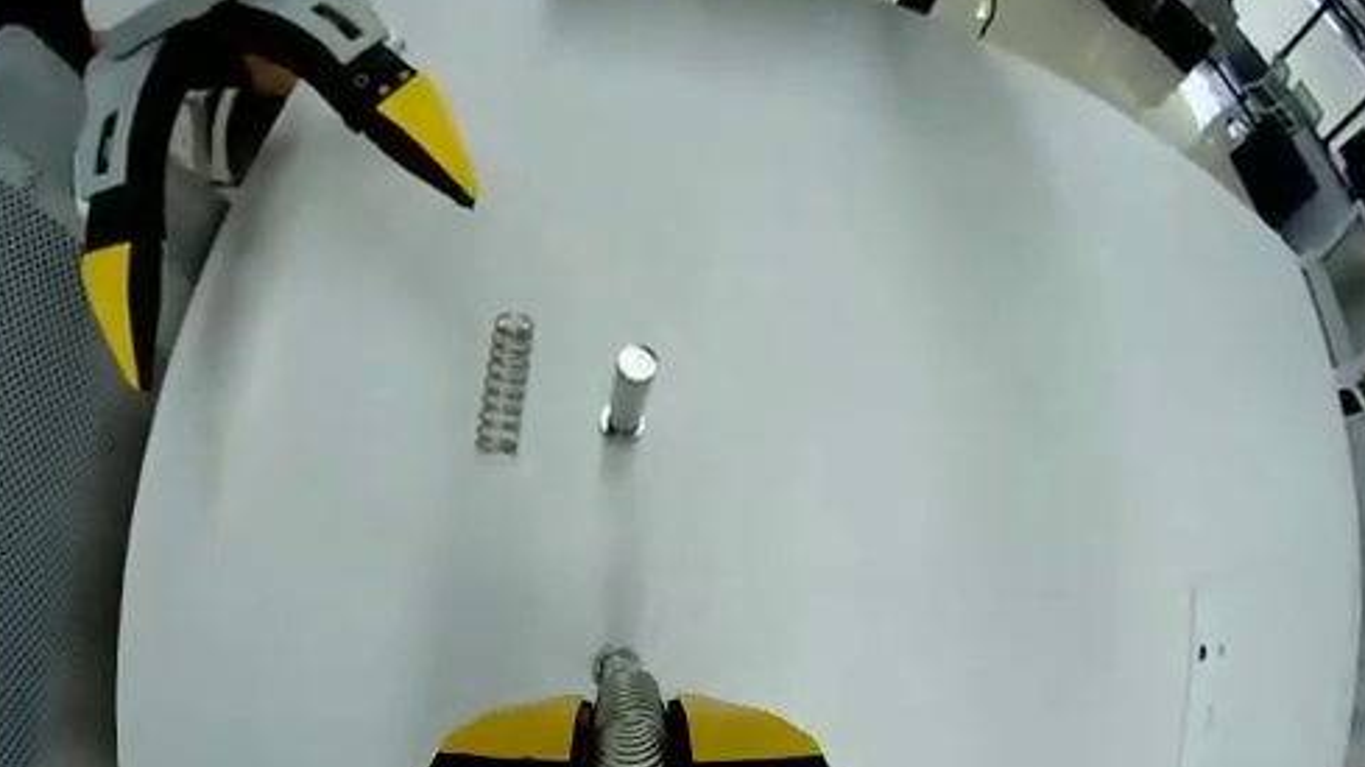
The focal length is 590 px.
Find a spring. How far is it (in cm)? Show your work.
Position in the image: (515, 330)
Opposite edges: (494, 454), (516, 313)
Apparent size = sqrt((516 - 494)**2 + (454 - 313)**2) = 143 px
Real size ~ 5.6 cm
Distance = focal length * real size / apparent size = 590 * 5.6 / 143 = 23.1 cm
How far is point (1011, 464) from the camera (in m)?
0.230
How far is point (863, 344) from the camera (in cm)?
24.0
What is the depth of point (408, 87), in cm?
16.0
